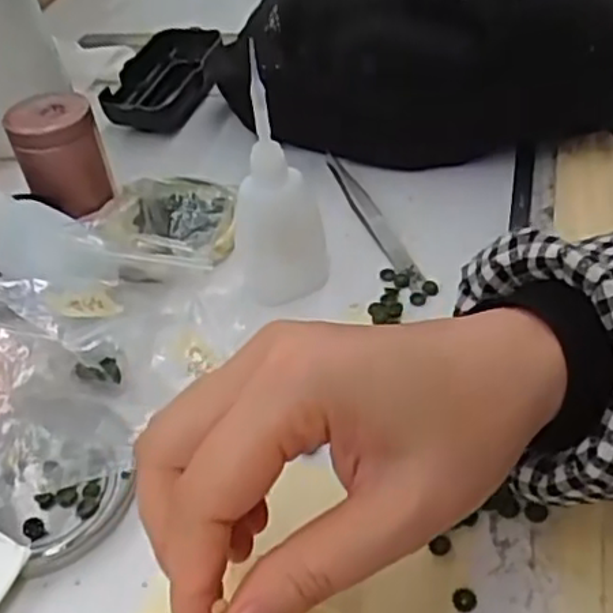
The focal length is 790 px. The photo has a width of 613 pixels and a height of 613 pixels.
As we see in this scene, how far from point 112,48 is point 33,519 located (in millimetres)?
385

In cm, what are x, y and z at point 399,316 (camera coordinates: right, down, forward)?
(4.6, 0.5, 37.9)

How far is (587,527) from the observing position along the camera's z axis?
289 mm

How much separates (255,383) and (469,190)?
0.926 feet

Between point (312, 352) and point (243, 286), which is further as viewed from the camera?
point (243, 286)

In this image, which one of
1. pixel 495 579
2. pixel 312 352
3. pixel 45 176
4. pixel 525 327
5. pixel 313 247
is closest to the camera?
pixel 312 352

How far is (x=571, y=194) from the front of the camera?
432mm

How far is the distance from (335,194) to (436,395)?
0.25m

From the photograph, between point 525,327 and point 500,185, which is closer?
point 525,327

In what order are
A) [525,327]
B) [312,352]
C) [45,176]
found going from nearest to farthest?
1. [312,352]
2. [525,327]
3. [45,176]

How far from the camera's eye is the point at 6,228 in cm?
40.0

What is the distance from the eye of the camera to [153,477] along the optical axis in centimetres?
22.8

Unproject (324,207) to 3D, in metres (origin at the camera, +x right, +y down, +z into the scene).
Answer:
(0.010, -0.055, 0.433)

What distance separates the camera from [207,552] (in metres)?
0.21

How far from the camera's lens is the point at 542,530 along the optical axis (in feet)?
0.95

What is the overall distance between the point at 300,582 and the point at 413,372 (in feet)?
0.20

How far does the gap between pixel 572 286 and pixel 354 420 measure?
0.305ft

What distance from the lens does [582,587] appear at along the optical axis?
0.900ft

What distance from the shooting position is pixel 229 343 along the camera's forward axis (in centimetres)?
37.1

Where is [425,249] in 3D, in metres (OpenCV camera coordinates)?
(0.063, -0.030, 0.413)

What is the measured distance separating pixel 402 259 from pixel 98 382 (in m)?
0.16

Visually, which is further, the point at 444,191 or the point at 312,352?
the point at 444,191

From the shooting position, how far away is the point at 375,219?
42.9 centimetres
